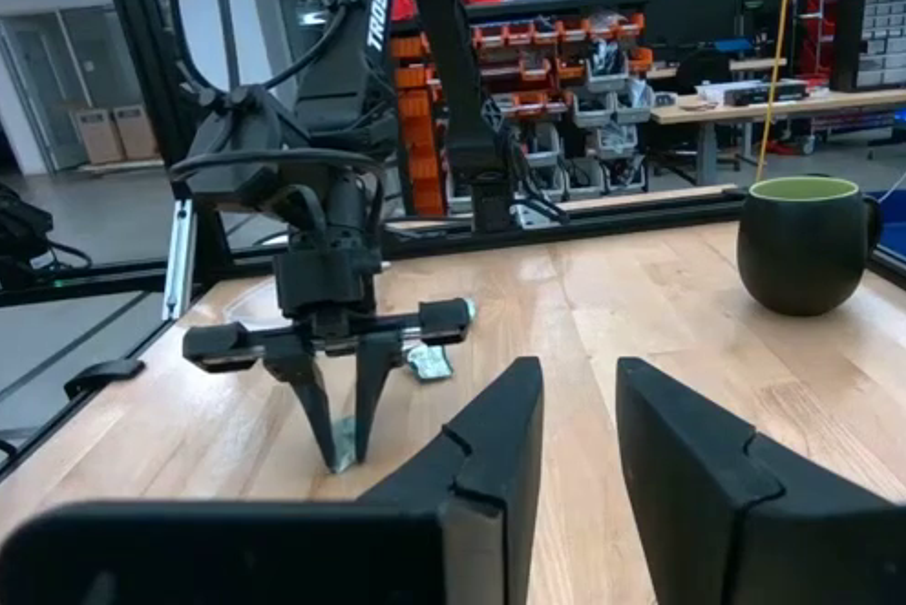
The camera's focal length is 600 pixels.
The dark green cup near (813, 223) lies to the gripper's right.
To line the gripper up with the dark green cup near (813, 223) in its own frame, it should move 22 cm right and 7 cm down.
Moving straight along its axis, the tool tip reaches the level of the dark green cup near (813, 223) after 35 cm.
